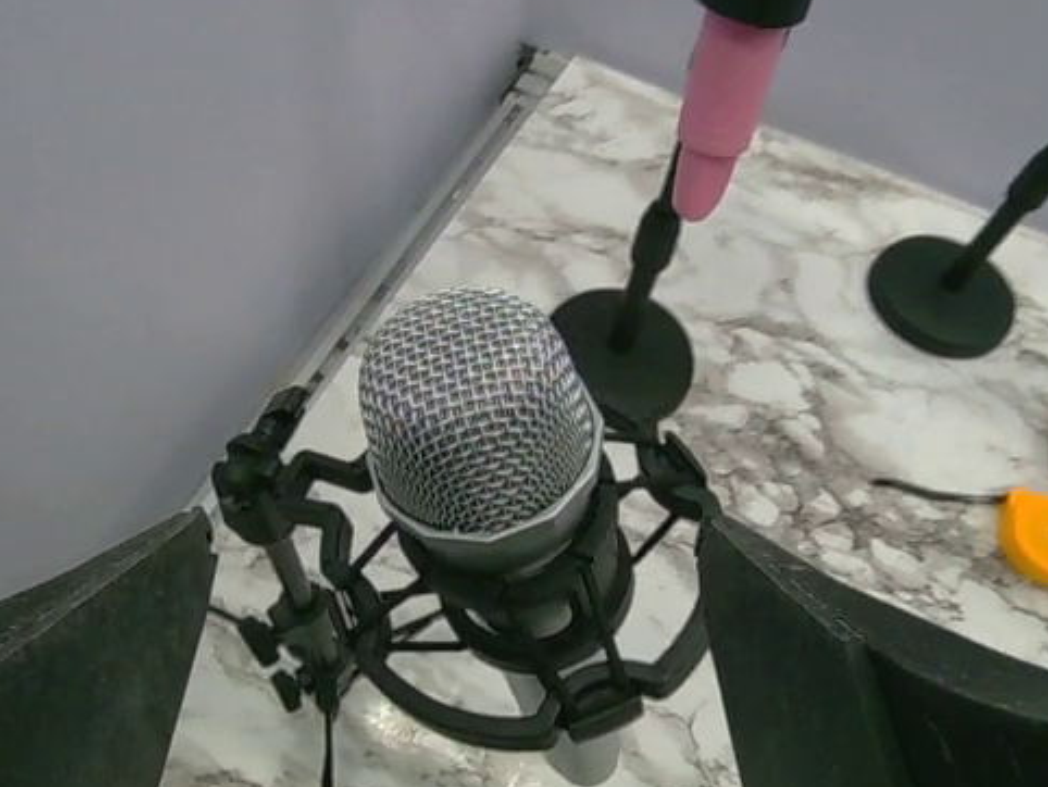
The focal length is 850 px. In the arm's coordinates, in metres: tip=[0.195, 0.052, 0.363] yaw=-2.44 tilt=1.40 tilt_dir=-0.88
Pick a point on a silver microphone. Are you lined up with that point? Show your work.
Silver microphone: at (481, 440)
Going straight down, the gripper lands at: (448, 614)
Gap right in the picture: about 0.004 m
Gap up in the picture: about 0.017 m
Picture right, in the arm's axes = (cos(yaw), sin(yaw)) = (cos(-2.44), sin(-2.44)) = (-0.764, -0.645)
Picture up, in the arm's axes = (-sin(yaw), cos(yaw)) = (0.645, -0.764)
Move = gap right * picture right + gap up * picture up = 0.004 * (-0.764, -0.645) + 0.017 * (0.645, -0.764) = (0.008, -0.016) m
Target = tip + move = (0.195, 0.052) + (0.008, -0.016) = (0.203, 0.036) m
Distance to move = sqrt(0.008^2 + (-0.016)^2) = 0.018 m
Lined up (within 0.02 m)? 0.018 < 0.02, so yes
